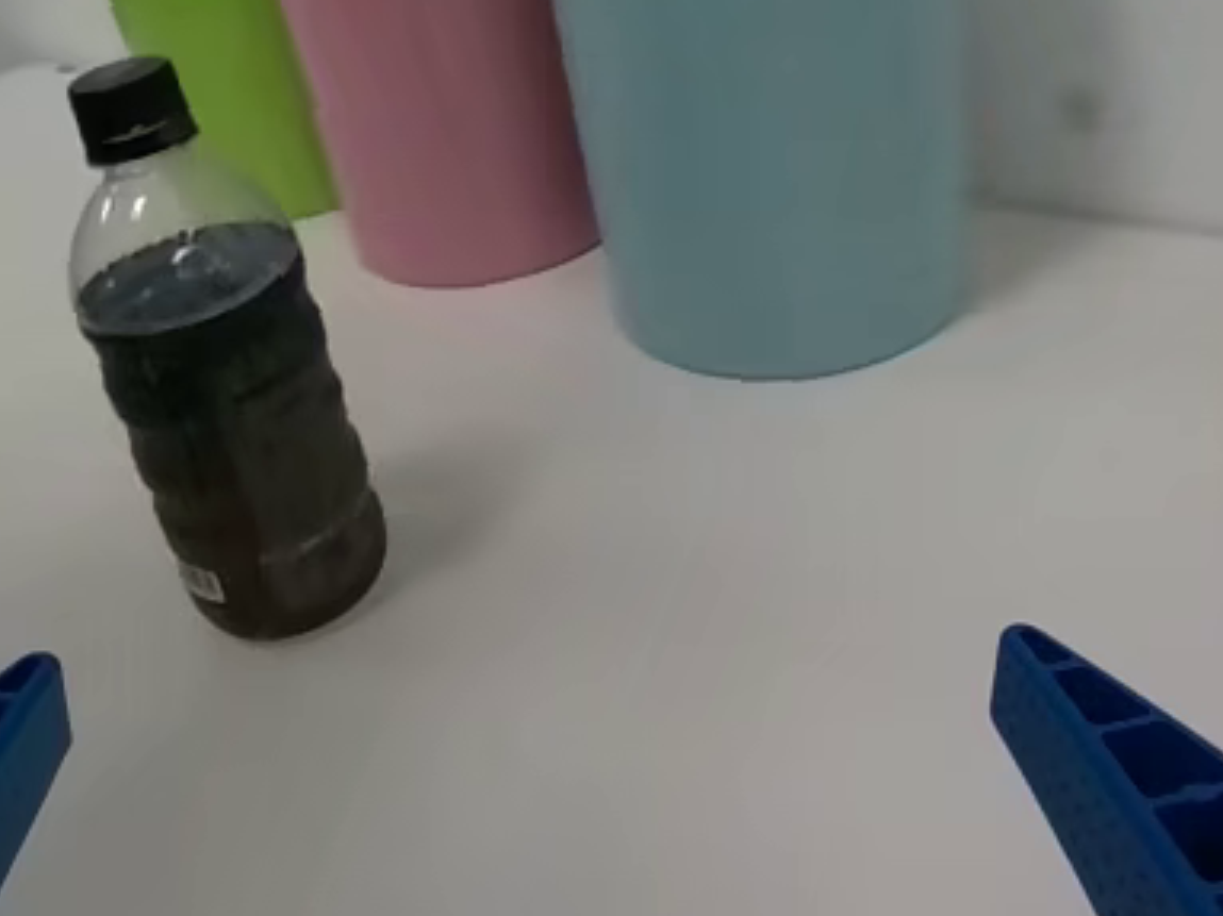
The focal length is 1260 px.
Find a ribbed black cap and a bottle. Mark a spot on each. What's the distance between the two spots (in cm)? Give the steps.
Ribbed black cap: pixel (122, 110), depth ≈ 33.7 cm
Bottle: pixel (215, 352), depth ≈ 35.2 cm
Offset across the image ≈ 6.9 cm
Depth offset = 35.2 - 33.7 = 1.5 cm
Total distance = √(offset across the image² + depth offset²) = √(6.9² + 1.5²) = 7.1 cm
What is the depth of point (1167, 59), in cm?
49.5
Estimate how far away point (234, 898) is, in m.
0.322
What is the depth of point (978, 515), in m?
0.396
